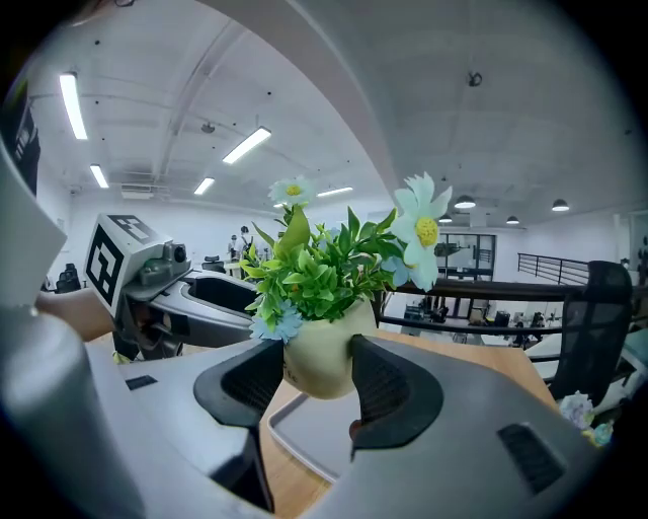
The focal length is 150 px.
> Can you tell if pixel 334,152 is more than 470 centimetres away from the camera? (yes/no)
No.
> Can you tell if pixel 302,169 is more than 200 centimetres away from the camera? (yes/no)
Yes.
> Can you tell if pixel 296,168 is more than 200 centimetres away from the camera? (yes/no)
Yes.
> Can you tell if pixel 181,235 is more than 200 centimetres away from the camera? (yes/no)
Yes.
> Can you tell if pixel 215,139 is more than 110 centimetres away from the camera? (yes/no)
Yes.
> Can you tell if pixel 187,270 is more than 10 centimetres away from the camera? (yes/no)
Yes.
